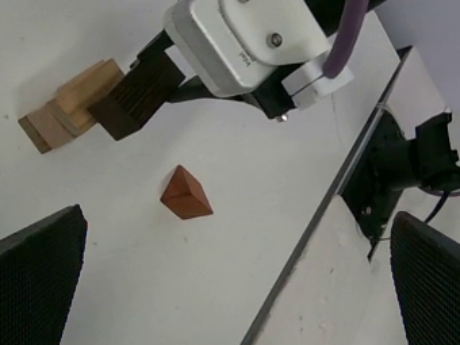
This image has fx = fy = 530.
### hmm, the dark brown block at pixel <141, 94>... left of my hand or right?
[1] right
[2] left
[2] left

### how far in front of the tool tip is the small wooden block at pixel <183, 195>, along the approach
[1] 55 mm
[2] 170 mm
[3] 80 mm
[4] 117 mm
[2] 170 mm

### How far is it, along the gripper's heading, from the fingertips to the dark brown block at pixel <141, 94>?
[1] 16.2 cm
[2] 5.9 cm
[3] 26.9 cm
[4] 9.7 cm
[1] 16.2 cm

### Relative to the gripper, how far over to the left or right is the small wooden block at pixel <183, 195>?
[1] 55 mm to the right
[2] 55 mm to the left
[2] 55 mm to the left

